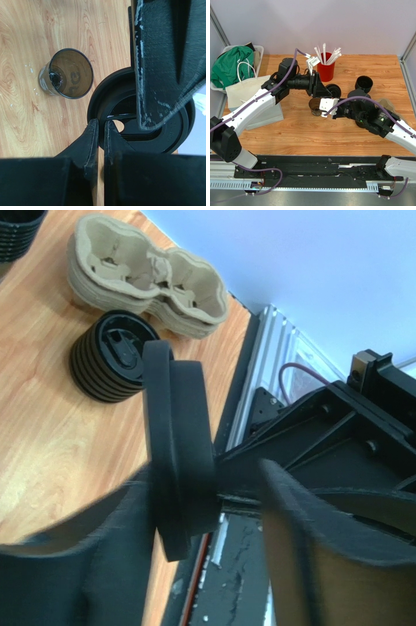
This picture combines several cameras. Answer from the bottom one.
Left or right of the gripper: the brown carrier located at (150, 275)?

left

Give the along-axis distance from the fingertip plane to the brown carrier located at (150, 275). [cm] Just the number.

35.2

